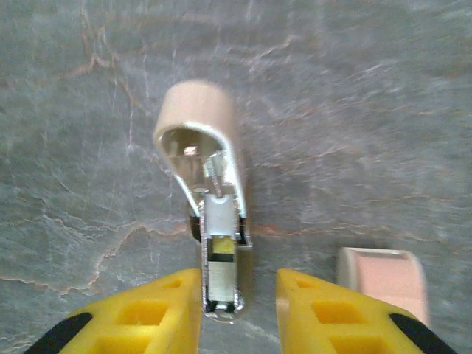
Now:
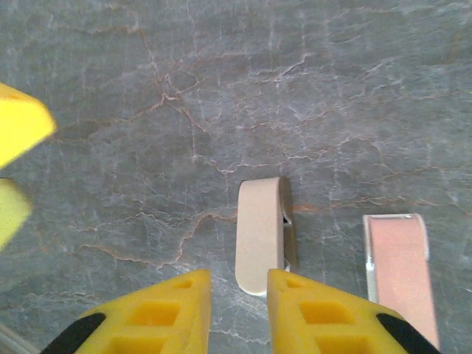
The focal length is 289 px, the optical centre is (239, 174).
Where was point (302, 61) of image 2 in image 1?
[286, 45]
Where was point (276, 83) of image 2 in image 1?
[251, 67]
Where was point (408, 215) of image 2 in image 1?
[396, 252]
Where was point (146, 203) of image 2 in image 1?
[52, 203]
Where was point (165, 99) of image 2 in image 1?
[96, 64]
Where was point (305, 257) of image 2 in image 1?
[264, 292]
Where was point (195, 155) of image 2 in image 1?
[130, 145]
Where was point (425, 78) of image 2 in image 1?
[425, 91]
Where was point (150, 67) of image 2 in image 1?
[78, 14]
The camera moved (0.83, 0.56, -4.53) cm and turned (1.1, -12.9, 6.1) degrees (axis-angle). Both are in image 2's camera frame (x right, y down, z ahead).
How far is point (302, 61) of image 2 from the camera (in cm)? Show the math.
Same point in image 1: (286, 45)
Lens distortion: small
Without the rotation = (286, 45) rotated by (-1.1, 12.9, -6.1) degrees = (341, 36)
Shift in x = 341 - 302 = 39 px
Pixels from centre = 341 - 239 = 102 px
Depth = (focal length · move right - pixels from centre · move ahead) / shift = (289 · 0.83 - 102 · (-4.53)) / 39 = (239.87 - (-462.06)) / 39 = 701.93 / 39 = 18.0 cm
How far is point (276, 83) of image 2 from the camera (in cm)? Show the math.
Same point in image 1: (251, 67)
Lens distortion: small
Without the rotation = (251, 67) rotated by (-1.1, 12.9, -6.1) degrees = (306, 66)
Shift in x = 306 - 276 = 30 px
Pixels from centre = 306 - 239 = 67 px
Depth = (focal length · move right - pixels from centre · move ahead) / shift = (289 · 0.83 - 67 · (-4.53)) / 30 = (239.87 - (-303.51)) / 30 = 543.38 / 30 = 18.1 cm
